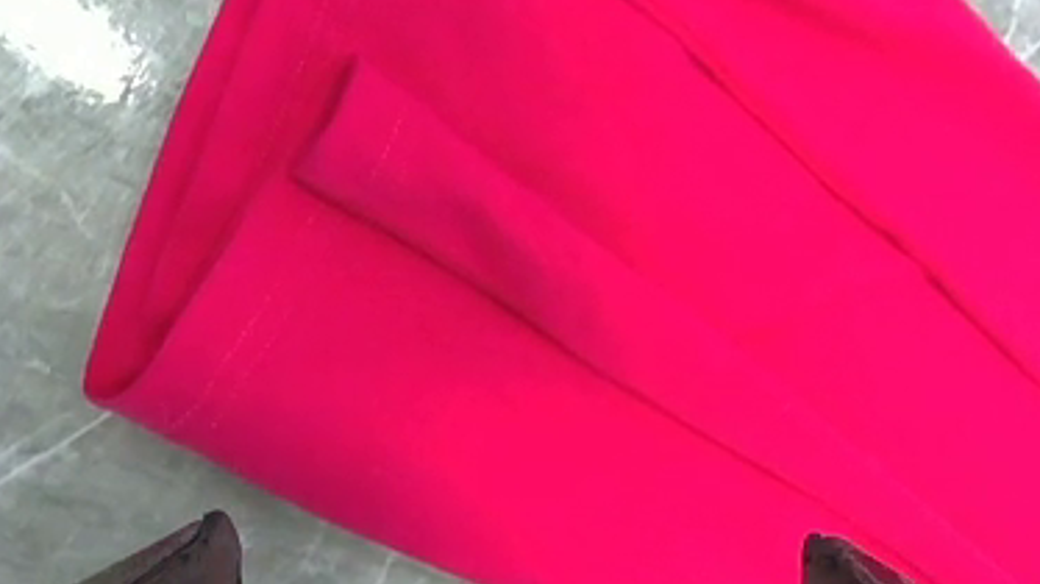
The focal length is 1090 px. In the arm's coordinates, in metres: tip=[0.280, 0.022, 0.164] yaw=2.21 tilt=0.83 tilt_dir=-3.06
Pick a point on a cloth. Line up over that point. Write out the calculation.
Cloth: at (610, 237)
Spot straight below the gripper: (250, 390)
Error right in the picture ≈ 0.106 m
Error up in the picture ≈ 0.037 m
Picture right, in the arm's axes = (cos(yaw), sin(yaw)) = (cos(2.21), sin(2.21)) = (-0.597, 0.803)
Picture up, in the arm's axes = (-sin(yaw), cos(yaw)) = (-0.803, -0.597)
Move = error right × picture right + error up × picture up = 0.106 × (-0.597, 0.803) + 0.037 × (-0.803, -0.597) = (-0.093, 0.063) m
Goal = tip + move = (0.280, 0.022) + (-0.093, 0.063) = (0.187, 0.085) m
Distance to move = √((-0.093)² + 0.063²) = 0.112 m
Lined up already (within 0.02 m)? 0.112 ≥ 0.02, so no
